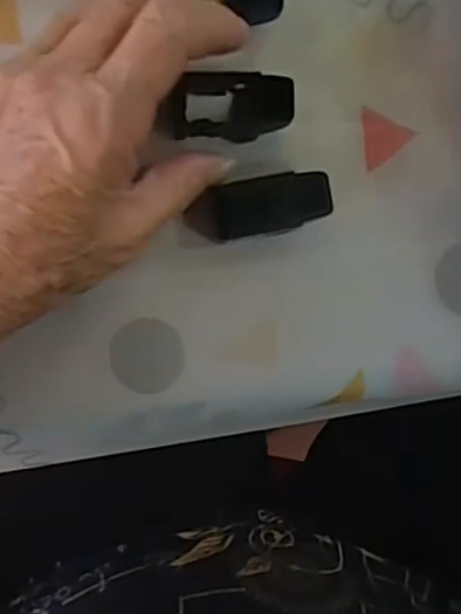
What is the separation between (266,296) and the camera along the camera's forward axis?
29.3 centimetres

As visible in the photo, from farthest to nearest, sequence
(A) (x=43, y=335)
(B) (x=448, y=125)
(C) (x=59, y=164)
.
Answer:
(B) (x=448, y=125) → (A) (x=43, y=335) → (C) (x=59, y=164)

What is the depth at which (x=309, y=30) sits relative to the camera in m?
0.304

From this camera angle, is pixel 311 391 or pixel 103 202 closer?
pixel 103 202

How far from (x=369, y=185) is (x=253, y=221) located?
5.8 centimetres

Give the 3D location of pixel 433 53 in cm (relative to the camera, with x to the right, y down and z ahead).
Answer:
(8.9, -11.1, 31.1)

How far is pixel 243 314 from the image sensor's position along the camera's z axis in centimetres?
29.3

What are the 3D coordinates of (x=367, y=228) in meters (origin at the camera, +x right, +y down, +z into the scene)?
(0.060, -0.034, 0.301)

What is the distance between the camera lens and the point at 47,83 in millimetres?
233

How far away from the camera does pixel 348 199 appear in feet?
0.990

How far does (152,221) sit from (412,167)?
12.2 centimetres

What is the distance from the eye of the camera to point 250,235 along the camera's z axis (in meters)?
0.289

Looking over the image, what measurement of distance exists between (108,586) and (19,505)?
0.103 metres

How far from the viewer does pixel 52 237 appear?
23.6 cm

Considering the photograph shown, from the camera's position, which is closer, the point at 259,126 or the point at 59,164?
the point at 59,164

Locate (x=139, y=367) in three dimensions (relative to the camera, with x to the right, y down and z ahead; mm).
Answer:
(-39, 26, 290)

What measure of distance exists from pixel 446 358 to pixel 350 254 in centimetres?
6.6

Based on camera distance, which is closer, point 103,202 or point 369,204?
point 103,202

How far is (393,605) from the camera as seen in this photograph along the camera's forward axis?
0.330m

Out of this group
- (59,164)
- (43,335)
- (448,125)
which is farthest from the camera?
(448,125)

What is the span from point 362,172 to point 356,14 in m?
0.067

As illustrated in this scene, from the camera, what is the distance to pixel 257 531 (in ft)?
1.192

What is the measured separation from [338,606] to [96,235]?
205 mm
